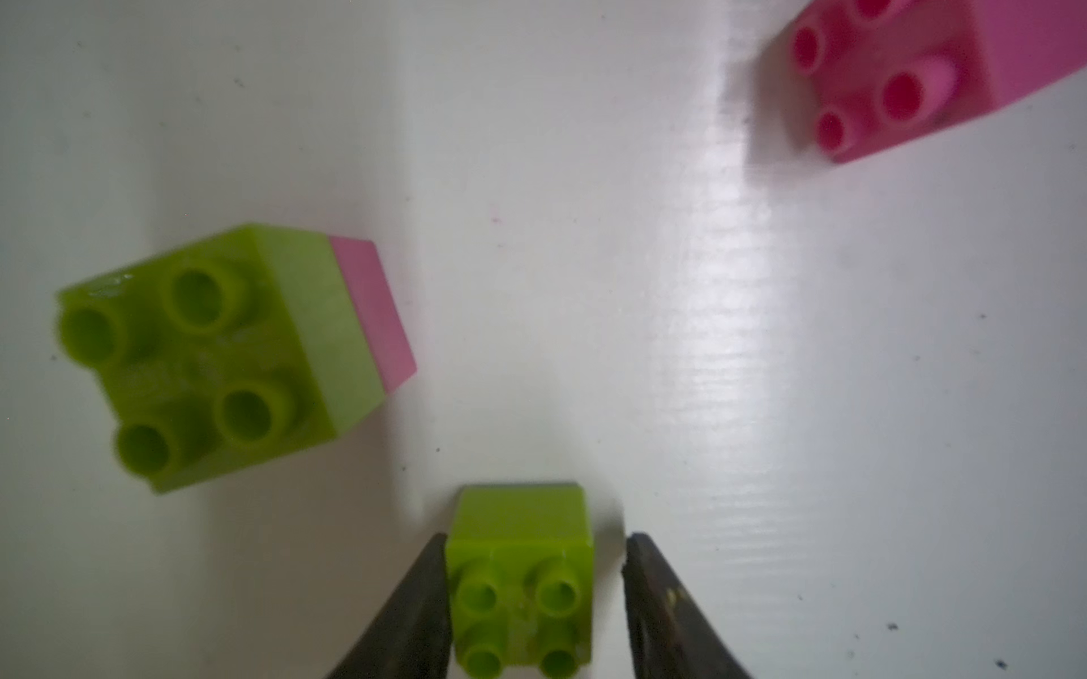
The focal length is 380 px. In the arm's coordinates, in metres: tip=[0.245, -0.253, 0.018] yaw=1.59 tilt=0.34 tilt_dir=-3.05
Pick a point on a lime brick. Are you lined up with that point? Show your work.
Lime brick: at (522, 587)
Going straight down, the gripper lands at: (541, 552)
Error right in the image ≈ -0.004 m
Error up in the image ≈ 0.002 m
Image right, in the arm's axes = (cos(yaw), sin(yaw)) = (cos(1.59), sin(1.59)) = (-0.019, 1.000)
Image up, in the arm's axes = (-sin(yaw), cos(yaw)) = (-1.000, -0.019)
Move = error right * image right + error up * image up = -0.004 * (-0.019, 1.000) + 0.002 * (-1.000, -0.019) = (-0.002, -0.004) m
New position = tip + move = (0.245, -0.253) + (-0.002, -0.004) = (0.243, -0.257) m
Distance to move = sqrt((-0.002)^2 + (-0.004)^2) = 0.004 m
Lined up (within 0.02 m)? 0.004 < 0.02, so yes
